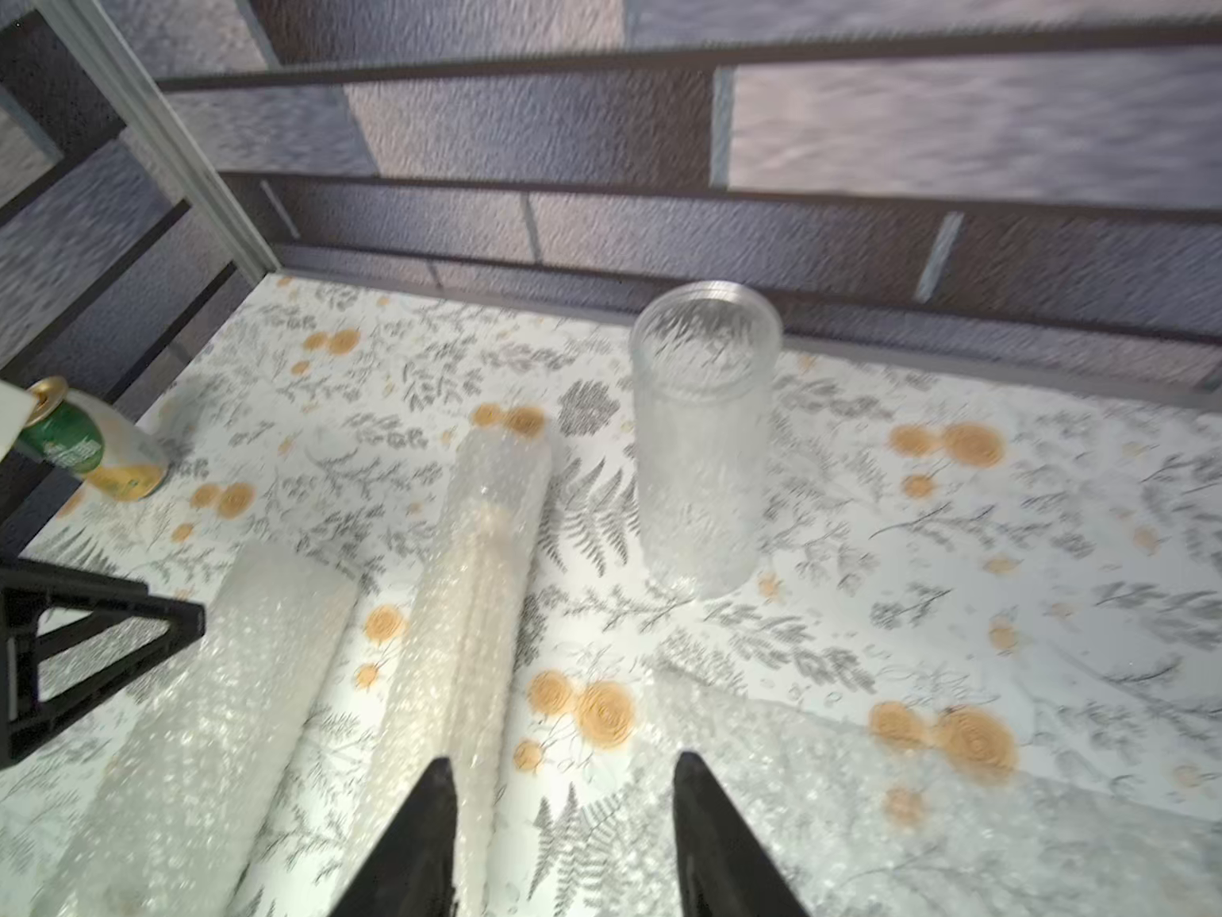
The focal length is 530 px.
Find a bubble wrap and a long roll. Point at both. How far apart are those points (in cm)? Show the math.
Bubble wrap: pixel (146, 878), depth ~ 28.7 cm
Long roll: pixel (447, 699), depth ~ 31.2 cm
Offset across the image ~ 17.8 cm
Depth offset = 31.2 - 28.7 = 2.5 cm
Total distance = sqrt(offset across the image**2 + depth offset**2) = sqrt(17.8**2 + 2.5**2) = 18.0 cm
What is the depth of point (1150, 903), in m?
0.26
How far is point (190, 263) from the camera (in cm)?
68.7
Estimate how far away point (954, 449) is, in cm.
40.5
